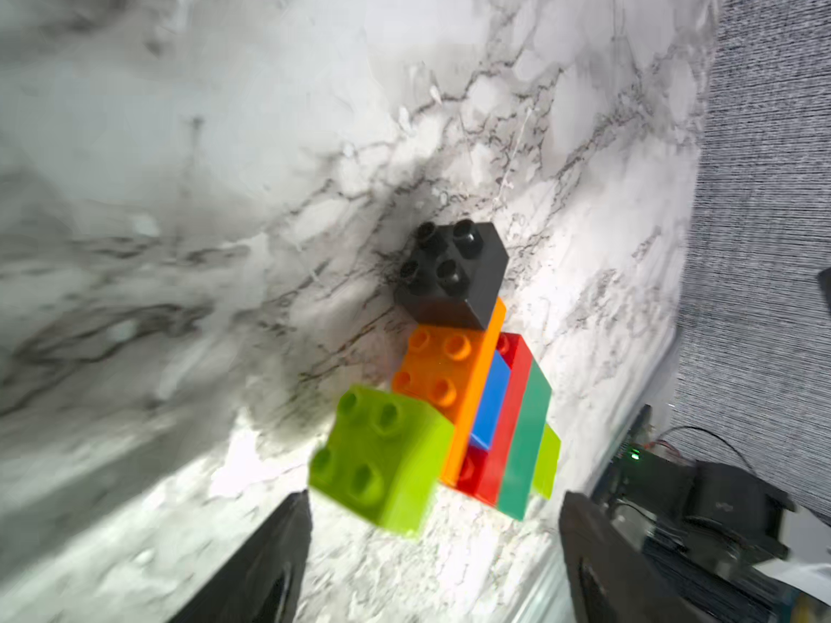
Before approaching the lime brick at column 383, row 457, how far must I move horizontally and vertically to be lined up? Round it.
=> 1 cm left / 2 cm up.
tool tip to the black brick at column 452, row 272, in tool frame
Round it.
=> 1 cm right / 5 cm up / 4 cm forward.
Depth reading at the lime brick at column 383, row 457? Round it.
=> 9 cm.
